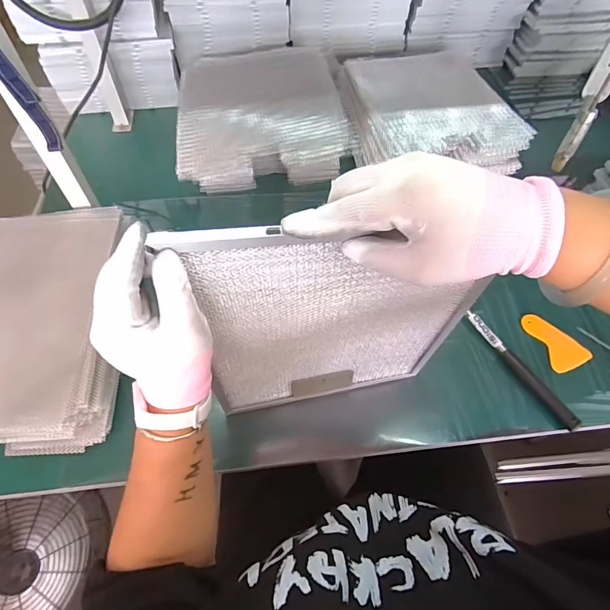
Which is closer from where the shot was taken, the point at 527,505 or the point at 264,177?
the point at 264,177

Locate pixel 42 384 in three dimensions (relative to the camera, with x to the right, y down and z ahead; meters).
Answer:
(-0.315, 0.096, 0.469)

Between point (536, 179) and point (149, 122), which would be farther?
point (149, 122)

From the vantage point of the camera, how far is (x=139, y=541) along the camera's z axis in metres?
0.334

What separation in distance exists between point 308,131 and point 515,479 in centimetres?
70.5

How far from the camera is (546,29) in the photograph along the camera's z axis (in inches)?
35.57

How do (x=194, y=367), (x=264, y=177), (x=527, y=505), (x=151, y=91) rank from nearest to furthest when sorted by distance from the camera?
1. (x=194, y=367)
2. (x=264, y=177)
3. (x=151, y=91)
4. (x=527, y=505)

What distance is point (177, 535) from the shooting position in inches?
13.49

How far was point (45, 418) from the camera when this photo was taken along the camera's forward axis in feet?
1.539

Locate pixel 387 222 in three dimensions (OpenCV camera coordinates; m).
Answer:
(0.049, -0.049, 0.233)

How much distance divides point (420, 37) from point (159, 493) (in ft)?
3.577

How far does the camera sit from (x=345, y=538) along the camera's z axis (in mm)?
325

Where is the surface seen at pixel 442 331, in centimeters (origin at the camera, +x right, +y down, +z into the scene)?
(15.8, 3.0, 44.9)

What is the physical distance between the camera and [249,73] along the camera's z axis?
2.454ft

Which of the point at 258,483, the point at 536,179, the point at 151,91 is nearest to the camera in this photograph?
the point at 536,179

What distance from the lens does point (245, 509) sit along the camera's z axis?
66.5 cm

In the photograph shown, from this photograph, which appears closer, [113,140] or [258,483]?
[258,483]

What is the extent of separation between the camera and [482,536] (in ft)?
0.891

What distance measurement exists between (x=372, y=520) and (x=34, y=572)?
2.891 feet

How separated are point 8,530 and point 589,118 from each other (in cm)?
116.6

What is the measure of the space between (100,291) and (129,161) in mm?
796

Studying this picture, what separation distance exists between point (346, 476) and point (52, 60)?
125.1cm

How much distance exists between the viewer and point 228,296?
32.6cm
